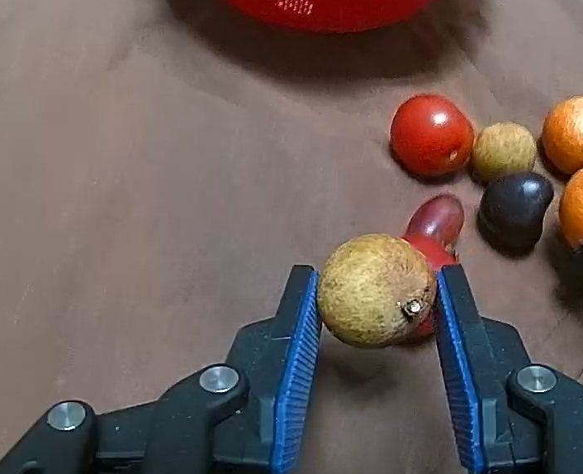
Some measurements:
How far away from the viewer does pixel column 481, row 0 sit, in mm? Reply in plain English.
The z-distance from the camera to pixel column 481, row 0 is 290 millimetres.
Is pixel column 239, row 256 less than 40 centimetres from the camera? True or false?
True.
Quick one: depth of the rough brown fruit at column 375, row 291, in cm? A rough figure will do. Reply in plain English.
Along the camera's viewing axis, the rough brown fruit at column 375, row 291 is 12 centimetres out.
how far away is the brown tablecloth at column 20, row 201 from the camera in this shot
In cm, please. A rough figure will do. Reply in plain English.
The range from the camera to the brown tablecloth at column 20, row 201 is 20 centimetres.
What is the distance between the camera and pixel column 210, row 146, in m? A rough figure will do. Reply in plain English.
From where the picture was taken, pixel column 210, row 146 is about 0.22 metres away.
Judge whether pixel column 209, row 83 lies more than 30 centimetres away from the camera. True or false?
False.
